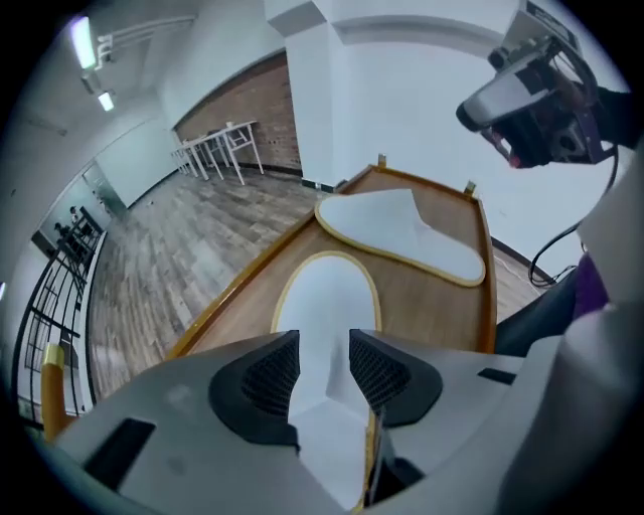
Prompt: What distance separates the spot at (213, 329) from the camera in millimeters? Number only.
Response: 145

Prompt: In this photo, does the spot at (312, 233) lie less than 360 mm from the point the shot was taken from?
Response: yes

Prompt: What is the distance between the camera and the spot at (256, 138) in millimeters? Number only.
Response: 1699

Prompt: Estimate the distance from the camera to the spot at (354, 135). Give it in millimeters. Number only.
Response: 1127

Prompt: Which is nearer in depth, the spot at (239, 247) or the spot at (408, 283)?
Response: spot at (408, 283)

Prompt: I want to know how far the spot at (252, 167) is from the camera. Give it in millimeters. Number only.
Response: 2185

